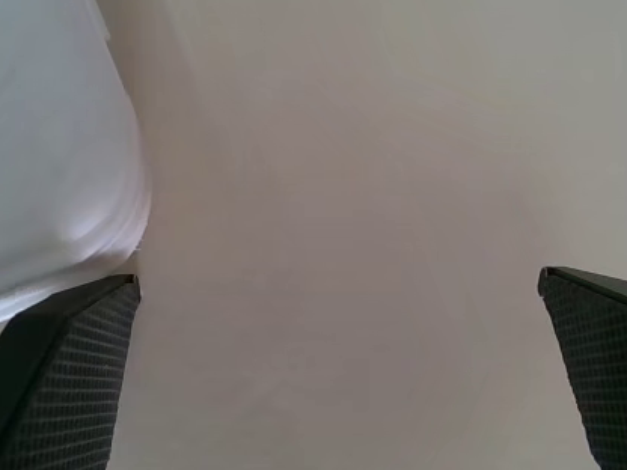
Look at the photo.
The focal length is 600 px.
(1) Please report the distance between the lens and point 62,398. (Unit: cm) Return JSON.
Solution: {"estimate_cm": 6.8}
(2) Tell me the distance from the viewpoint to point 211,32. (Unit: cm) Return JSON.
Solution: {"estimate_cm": 11.6}
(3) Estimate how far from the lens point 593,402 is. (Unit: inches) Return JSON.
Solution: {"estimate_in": 3.4}
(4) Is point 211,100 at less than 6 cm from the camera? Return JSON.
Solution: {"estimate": false}
